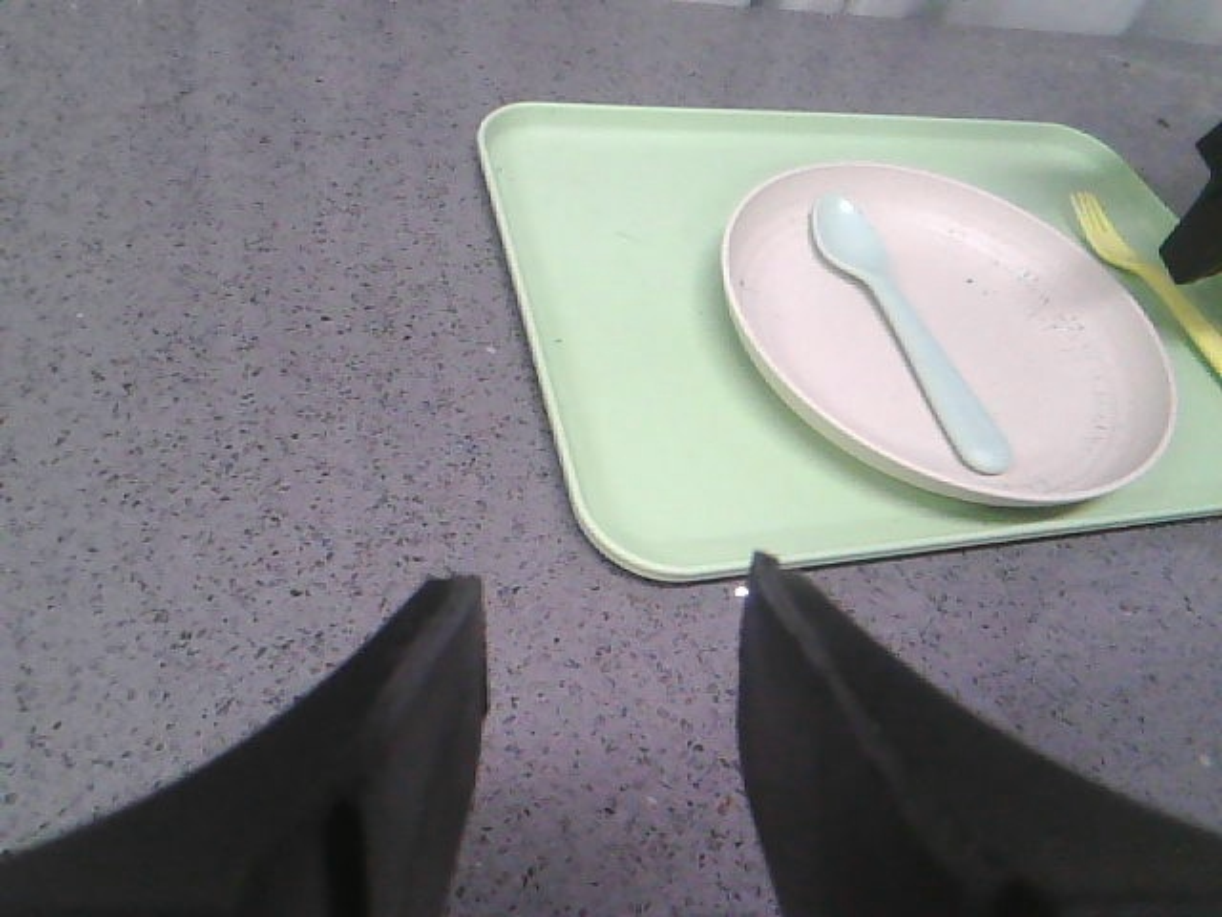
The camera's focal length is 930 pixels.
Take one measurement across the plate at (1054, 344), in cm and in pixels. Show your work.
Real size ≈ 19.5 cm
Opposite edges: (733, 218), (1158, 456)
Size in the image = √((1158 − 733)² + (456 − 218)²) = 487 px
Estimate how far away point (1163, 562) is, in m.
0.371
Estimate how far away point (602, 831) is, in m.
0.263
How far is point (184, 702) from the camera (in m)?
0.262
